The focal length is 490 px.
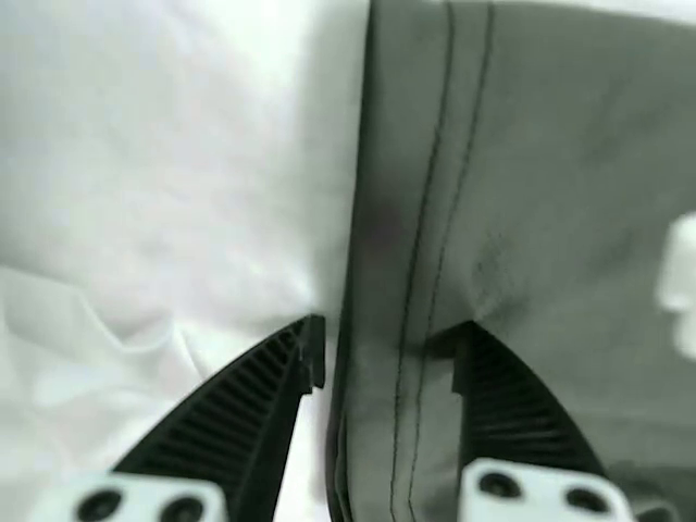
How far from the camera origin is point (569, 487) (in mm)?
74

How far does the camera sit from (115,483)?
7.5cm

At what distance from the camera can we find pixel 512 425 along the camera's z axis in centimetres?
8.8

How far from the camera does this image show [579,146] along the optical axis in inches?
4.17

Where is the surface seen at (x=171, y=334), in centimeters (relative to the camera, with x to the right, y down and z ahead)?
(-4.4, 1.8, 12.1)

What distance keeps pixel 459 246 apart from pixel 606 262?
0.039 metres

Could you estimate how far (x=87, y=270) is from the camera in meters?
0.110

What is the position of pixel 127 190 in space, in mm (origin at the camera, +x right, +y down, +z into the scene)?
(-45, -15, 101)

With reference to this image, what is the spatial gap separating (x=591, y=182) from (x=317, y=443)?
10.2cm

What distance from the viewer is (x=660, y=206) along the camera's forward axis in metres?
0.115

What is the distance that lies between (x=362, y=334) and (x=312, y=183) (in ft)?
0.143

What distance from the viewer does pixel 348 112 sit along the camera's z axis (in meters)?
0.096

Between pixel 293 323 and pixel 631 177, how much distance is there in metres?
0.084

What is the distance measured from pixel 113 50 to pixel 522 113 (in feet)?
0.258

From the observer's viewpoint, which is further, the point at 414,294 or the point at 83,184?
the point at 414,294

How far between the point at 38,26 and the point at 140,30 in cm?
1.7

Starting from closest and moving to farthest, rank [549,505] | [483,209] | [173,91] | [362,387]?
[549,505]
[173,91]
[483,209]
[362,387]

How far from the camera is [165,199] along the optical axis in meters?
0.103

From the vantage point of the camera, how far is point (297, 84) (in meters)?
0.092

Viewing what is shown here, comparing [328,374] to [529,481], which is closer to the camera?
[529,481]

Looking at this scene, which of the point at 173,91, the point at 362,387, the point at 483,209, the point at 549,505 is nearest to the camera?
the point at 549,505

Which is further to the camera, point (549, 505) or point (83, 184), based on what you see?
point (83, 184)

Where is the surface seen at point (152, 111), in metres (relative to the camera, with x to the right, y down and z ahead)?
(-0.037, -0.028, 0.093)
